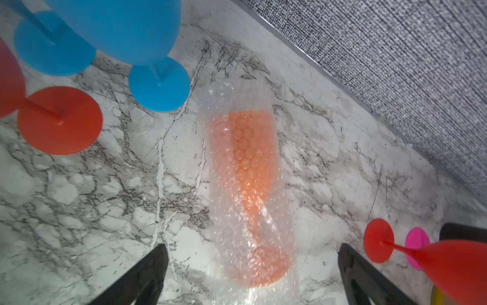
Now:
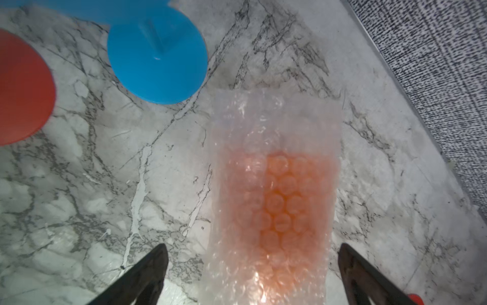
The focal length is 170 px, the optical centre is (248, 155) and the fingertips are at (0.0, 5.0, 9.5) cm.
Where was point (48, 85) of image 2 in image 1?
[98, 113]
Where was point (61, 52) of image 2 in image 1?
[103, 93]
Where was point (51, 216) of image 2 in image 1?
[108, 193]
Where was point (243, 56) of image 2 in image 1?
[211, 73]
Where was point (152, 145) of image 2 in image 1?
[164, 138]
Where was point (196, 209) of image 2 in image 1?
[199, 175]
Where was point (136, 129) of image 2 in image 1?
[152, 130]
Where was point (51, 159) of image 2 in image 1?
[104, 156]
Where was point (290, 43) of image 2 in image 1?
[240, 60]
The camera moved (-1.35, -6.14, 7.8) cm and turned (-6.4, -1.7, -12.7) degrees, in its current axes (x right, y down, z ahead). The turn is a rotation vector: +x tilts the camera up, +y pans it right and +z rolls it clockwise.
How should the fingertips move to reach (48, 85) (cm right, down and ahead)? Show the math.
In image 1: (98, 113)
Lens distortion: small
Without the rotation = (98, 113) rotated by (6.4, 1.7, 12.7) degrees = (115, 61)
Disparity in x = 115 - 48 = 67 px
Pixels from centre = 115 - 248 = -133 px
Depth = (focal length · move right - pixels from centre · move ahead) / disparity = (170 · (-1.35) - (-133) · 7.8) / 67 = (-229.5 - (-1037.4)) / 67 = 807.9 / 67 = 12.1 cm
Right of the camera ≈ -14.3 cm
Down from the camera ≈ -4.7 cm
From the fingertips = (right, down, depth) - fingertips = (-14.3, -4.7, 12.1) - (0.0, 5.0, 9.5) = (-14.3, -9.7, 2.6) cm
Between the fingers? no
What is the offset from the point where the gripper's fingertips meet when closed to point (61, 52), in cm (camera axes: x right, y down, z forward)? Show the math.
In image 1: (103, 93)
Lens distortion: small
Without the rotation = (103, 93) rotated by (6.4, 1.7, 12.7) degrees = (123, 41)
Disparity in x = 123 - 61 = 62 px
Pixels from centre = 123 - 248 = -125 px
Depth = (focal length · move right - pixels from centre · move ahead) / disparity = (170 · (-1.35) - (-125) · 7.8) / 62 = (-229.5 - (-975)) / 62 = 745.5 / 62 = 12.0 cm
Right of the camera ≈ -13.3 cm
Down from the camera ≈ -6.8 cm
From the fingertips = (right, down, depth) - fingertips = (-13.3, -6.8, 12.0) - (0.0, 5.0, 9.5) = (-13.3, -11.8, 2.5) cm
Between the fingers? no
